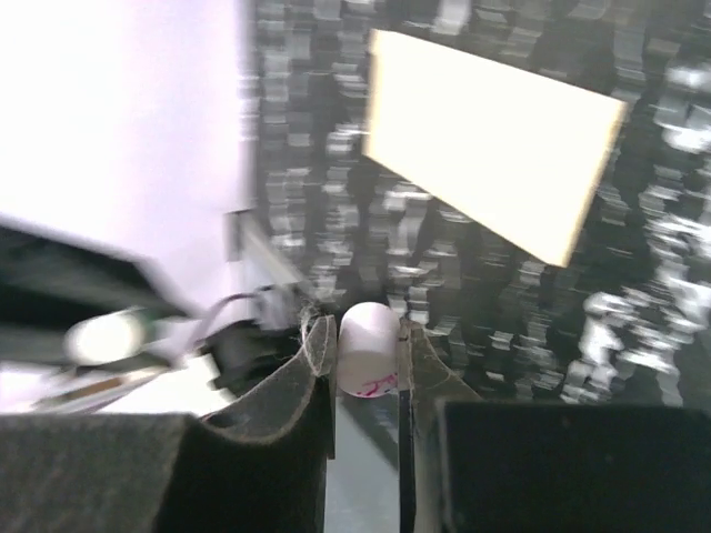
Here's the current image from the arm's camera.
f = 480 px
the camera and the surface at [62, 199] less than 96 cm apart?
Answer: Yes
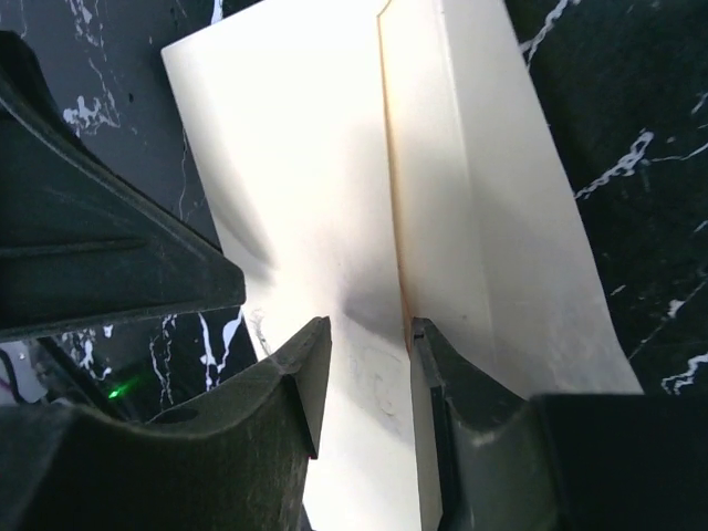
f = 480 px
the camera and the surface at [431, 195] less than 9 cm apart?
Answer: No
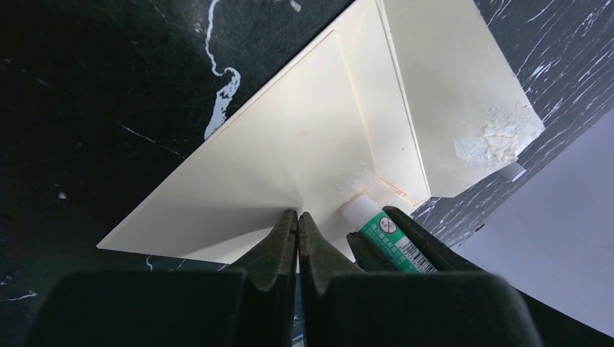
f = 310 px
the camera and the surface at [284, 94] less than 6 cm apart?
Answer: No
